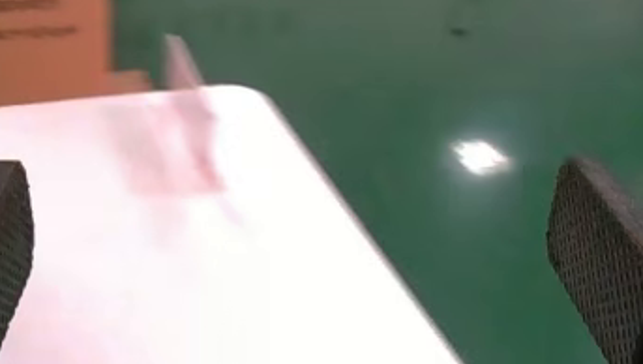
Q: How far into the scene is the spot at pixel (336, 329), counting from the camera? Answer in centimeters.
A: It's 70.4 centimeters away.
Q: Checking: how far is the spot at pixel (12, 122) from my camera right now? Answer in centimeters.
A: Roughly 91.1 centimeters.
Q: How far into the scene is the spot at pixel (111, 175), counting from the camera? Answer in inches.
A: The camera is 33.5 inches from the spot at pixel (111, 175).
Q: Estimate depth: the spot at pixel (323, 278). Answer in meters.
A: I'd say 0.752 meters.
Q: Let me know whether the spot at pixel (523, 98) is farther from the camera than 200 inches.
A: no
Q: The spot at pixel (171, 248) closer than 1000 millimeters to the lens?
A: yes
